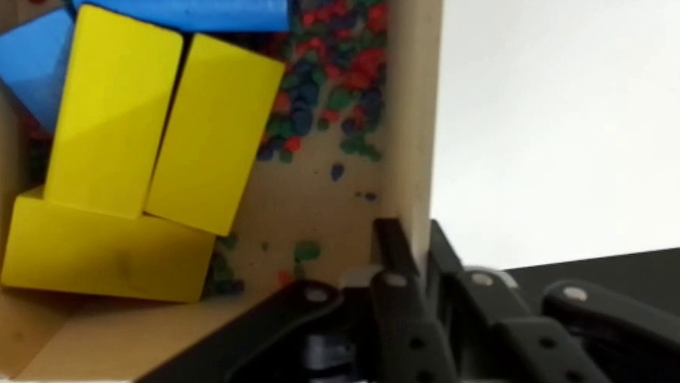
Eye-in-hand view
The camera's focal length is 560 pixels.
Where in the image can you see any box?
320,210
Judge whether pixel 564,207 lies more than 20 inches away from the camera. Write 1 for yes and 0 for no.
0
For this image, determine the depth of pixel 287,170. I need it in inches. A rough figure will do.
8 inches
